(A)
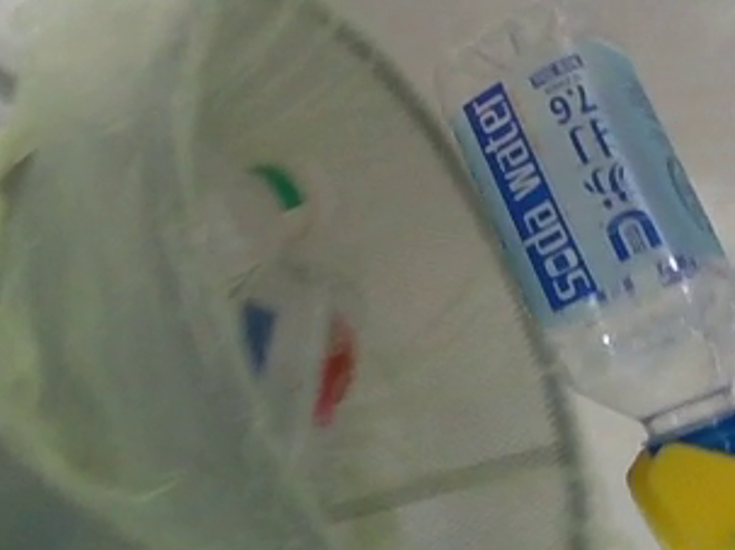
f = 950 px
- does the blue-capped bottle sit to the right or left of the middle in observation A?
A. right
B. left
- A. right
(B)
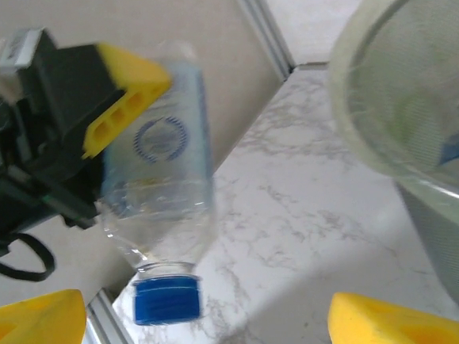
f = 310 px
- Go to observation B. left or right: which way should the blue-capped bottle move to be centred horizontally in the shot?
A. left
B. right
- B. right
